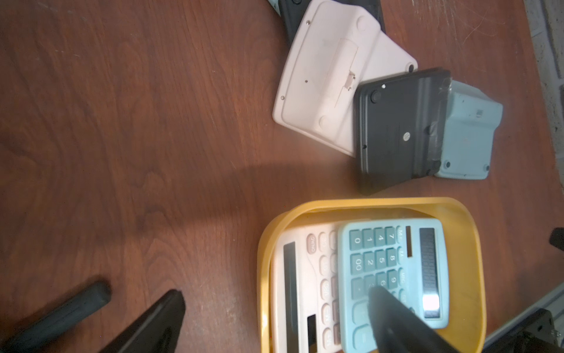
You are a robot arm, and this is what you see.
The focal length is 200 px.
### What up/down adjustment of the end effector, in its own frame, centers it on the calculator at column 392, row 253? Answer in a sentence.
In gripper coordinates, the vertical correction needed to align with the calculator at column 392, row 253 is 47 millimeters down.

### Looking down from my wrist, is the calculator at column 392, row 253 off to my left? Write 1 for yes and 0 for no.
0

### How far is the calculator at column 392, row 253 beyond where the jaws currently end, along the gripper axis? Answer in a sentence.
Moving straight along its axis, the tool tip reaches the level of the calculator at column 392, row 253 after 71 millimeters.

